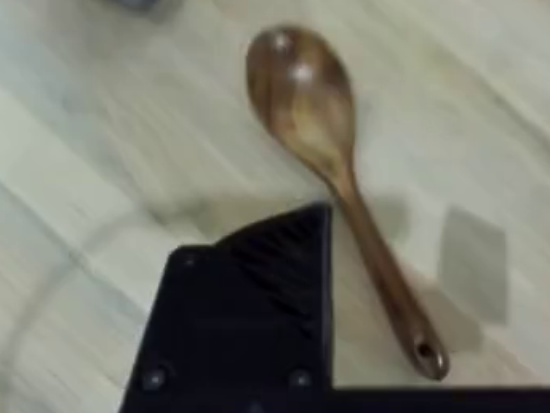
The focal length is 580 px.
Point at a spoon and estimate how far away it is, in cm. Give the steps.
Position in the image: (299, 87)
Edge pixels: (269, 28), (443, 376)
Apparent size = √((443 − 269)² + (376 − 28)²) = 389 px
Real size ≈ 25.4 cm
Depth = focal length × real size ÷ apparent size = 580 × 25.4 ÷ 389 = 37.9 cm
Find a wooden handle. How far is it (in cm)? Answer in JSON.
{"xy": [421, 343], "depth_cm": 37.7}
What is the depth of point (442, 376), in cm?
37.8
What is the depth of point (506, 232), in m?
0.40
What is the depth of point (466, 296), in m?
0.39
